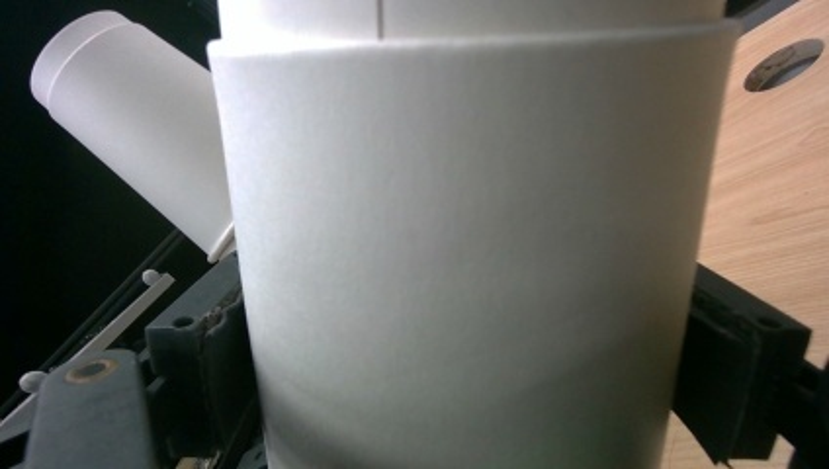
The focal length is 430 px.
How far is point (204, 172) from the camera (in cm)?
20.5
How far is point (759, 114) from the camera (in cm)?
31.0
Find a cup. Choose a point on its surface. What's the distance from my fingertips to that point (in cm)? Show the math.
Where the fingertips would meet: at (447, 259), depth ≈ 11.2 cm
Cup: at (470, 264), depth ≈ 5.2 cm
Ahead = object depth - fingertip depth = 5.2 - 11.2 = -6.0 cm
Right of the fingertips ≈ -0.2 cm
Down from the fingertips ≈ -0.3 cm
Straight-line distance = √(ahead² + right² + down²) = √((-6.0)² + (-0.2)² + (-0.3)²) = 6.0 cm
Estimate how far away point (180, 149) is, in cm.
20.4
